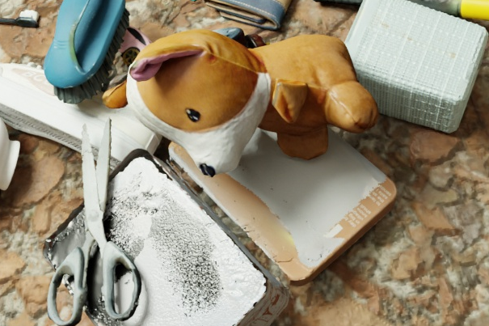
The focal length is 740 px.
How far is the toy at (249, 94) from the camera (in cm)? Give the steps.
Edge pixels: (106, 106), (353, 64)
Actual span ≈ 20.0 cm
Span in the image = √((353 − 106)² + (106 − 64)²) = 251 px
Depth = focal length × actual span / span in the image = 740 × 20.0 / 251 = 59.0 cm
